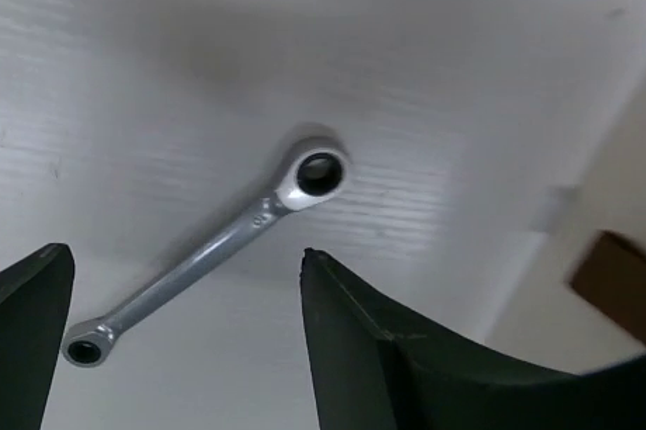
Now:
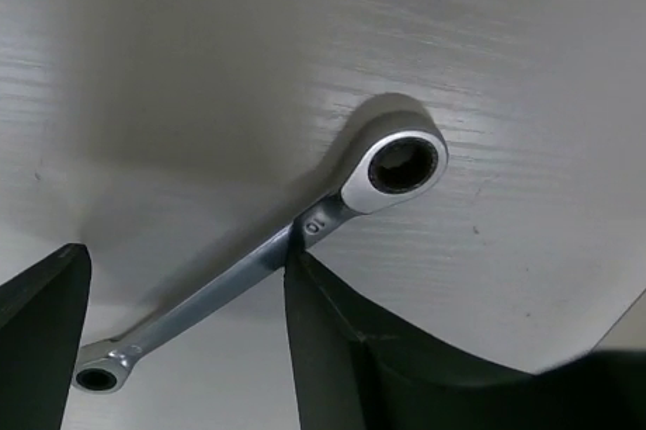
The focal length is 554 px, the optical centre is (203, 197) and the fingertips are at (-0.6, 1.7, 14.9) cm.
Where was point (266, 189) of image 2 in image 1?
[224, 189]
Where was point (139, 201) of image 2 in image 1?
[130, 195]
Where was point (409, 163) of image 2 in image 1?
[325, 173]
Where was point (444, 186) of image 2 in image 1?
[349, 192]
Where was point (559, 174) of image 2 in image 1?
[433, 188]
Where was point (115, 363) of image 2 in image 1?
[102, 336]
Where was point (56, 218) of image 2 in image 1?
[67, 207]
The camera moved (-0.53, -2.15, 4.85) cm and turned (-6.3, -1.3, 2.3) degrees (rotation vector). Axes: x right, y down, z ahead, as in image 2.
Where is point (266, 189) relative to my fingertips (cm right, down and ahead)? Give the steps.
Match in image 1: (224, 189)
Lens distortion: small
Without the rotation = (224, 189) rotated by (6.3, 1.3, -2.3) degrees = (235, 127)
Parallax in y = 127 − 189 = -62 px
Pixels from centre = 127 − 197 = -70 px
Depth = (focal length × move down − pixels from centre × move ahead) / parallax = (554 × (-2.15) − (-70) × 4.85) / (-62) = (-1191.1 − (-339.5)) / (-62) = -851.6 / (-62) = 13.7 cm
Right of the camera = (x − centre x) × depth / focal length = (266 − 203) × 13.7 / 554 = 1.6 cm
Down from the camera = (y − centre y) × depth / focal length = (189 − 197) × 13.7 / 554 = -0.2 cm
Offset = (right, down, depth) − fingertips = (1.6, -0.2, 13.7) − (-0.6, 1.7, 14.9) = (2.2, -1.9, -1.2) cm
If I closed now, would that point be between the fingertips? no
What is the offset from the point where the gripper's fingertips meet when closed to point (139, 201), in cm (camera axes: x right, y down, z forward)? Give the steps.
Match in image 1: (130, 195)
Lens distortion: small
Without the rotation = (130, 195) rotated by (6.3, 1.3, -2.3) degrees = (141, 137)
Parallax in y = 137 − 201 = -64 px
Pixels from centre = 137 − 197 = -60 px
Depth = (focal length × move down − pixels from centre × move ahead) / parallax = (554 × (-2.15) − (-60) × 4.85) / (-64) = (-1191.1 − (-291)) / (-64) = -900.1 / (-64) = 14.1 cm
Right of the camera = (x − centre x) × depth / focal length = (139 − 203) × 14.1 / 554 = -1.6 cm
Down from the camera = (y − centre y) × depth / focal length = (201 − 197) × 14.1 / 554 = 0.1 cm
Offset = (right, down, depth) − fingertips = (-1.6, 0.1, 14.1) − (-0.6, 1.7, 14.9) = (-1.0, -1.6, -0.8) cm
If I closed now, would that point be between the fingertips? maybe
